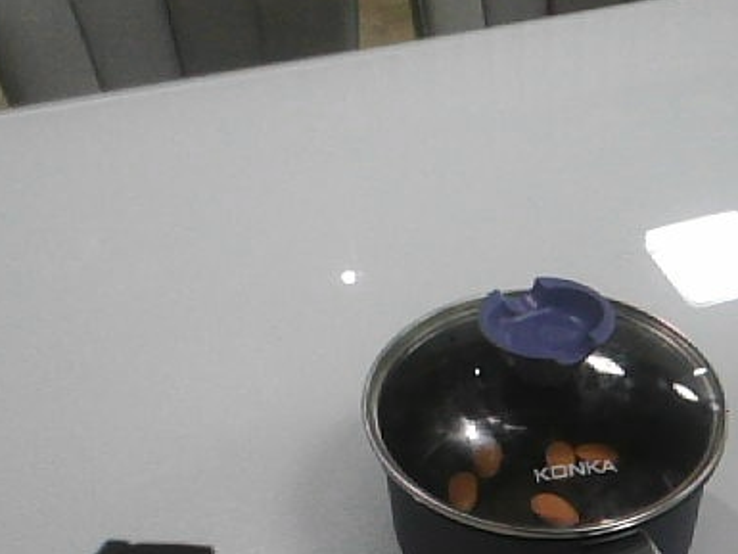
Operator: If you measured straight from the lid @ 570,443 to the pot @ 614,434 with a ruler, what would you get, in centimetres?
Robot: 2.1 centimetres
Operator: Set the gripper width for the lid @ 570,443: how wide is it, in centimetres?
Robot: 16.7 centimetres
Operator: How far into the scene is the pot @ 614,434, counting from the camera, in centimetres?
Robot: 41.3 centimetres
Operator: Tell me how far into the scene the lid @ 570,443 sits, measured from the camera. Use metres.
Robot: 0.406 metres
